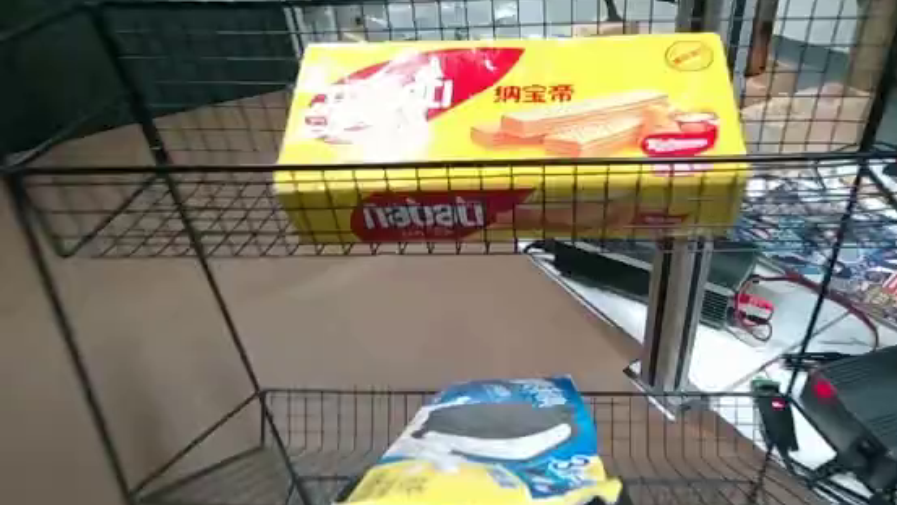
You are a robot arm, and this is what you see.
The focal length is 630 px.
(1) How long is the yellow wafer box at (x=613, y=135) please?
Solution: roughly 19.4 centimeters
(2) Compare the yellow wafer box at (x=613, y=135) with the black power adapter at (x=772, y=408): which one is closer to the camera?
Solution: the yellow wafer box
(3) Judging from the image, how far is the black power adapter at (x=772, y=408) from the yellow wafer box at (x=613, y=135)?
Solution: roughly 48.3 centimeters
